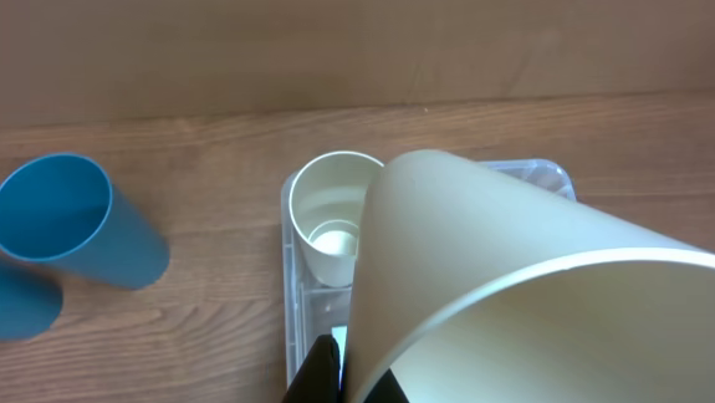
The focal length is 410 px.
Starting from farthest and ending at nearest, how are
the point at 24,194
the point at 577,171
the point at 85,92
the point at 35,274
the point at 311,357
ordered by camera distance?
1. the point at 577,171
2. the point at 85,92
3. the point at 35,274
4. the point at 24,194
5. the point at 311,357

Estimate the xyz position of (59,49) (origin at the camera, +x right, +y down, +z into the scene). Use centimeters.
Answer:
(-31.1, -15.9, 41.4)

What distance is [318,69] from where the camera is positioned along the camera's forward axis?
0.49 m

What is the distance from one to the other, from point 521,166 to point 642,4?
24.4cm

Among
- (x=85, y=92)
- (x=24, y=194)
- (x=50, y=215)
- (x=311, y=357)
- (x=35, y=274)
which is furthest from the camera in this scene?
(x=85, y=92)

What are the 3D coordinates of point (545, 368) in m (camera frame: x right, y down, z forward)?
(0.059, 0.052, 0.125)

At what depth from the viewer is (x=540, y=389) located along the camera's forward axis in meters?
0.12

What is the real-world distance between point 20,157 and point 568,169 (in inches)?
28.43

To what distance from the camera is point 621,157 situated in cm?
57.1

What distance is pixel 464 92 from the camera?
56.4 centimetres

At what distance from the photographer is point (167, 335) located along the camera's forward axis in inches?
17.16

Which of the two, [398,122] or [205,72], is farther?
[398,122]

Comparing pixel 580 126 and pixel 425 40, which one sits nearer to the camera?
pixel 425 40

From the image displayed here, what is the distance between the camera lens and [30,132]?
518mm

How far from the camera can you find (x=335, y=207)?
443mm

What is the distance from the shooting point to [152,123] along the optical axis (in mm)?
537

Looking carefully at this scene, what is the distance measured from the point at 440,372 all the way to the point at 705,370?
6.7 centimetres

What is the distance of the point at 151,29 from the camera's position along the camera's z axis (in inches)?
15.96

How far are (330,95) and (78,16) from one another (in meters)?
0.28

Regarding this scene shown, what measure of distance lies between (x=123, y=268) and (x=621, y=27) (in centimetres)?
60.6

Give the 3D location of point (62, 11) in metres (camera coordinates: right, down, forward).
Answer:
(-0.278, -0.179, 0.375)

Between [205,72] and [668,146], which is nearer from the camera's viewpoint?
[205,72]
